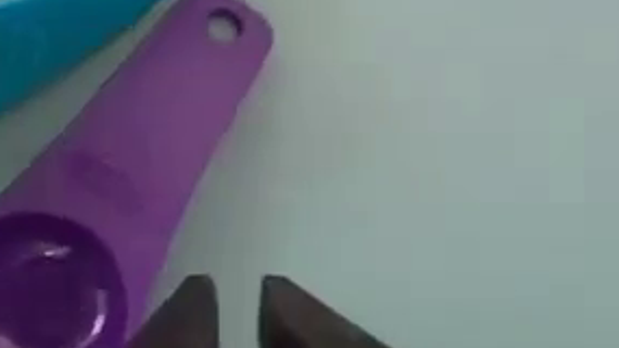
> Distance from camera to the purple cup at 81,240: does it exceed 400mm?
no
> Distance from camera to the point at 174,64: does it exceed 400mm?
no
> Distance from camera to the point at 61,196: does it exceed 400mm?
no
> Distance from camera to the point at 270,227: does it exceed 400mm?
no
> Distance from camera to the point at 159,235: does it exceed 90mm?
yes
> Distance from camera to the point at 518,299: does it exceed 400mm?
no
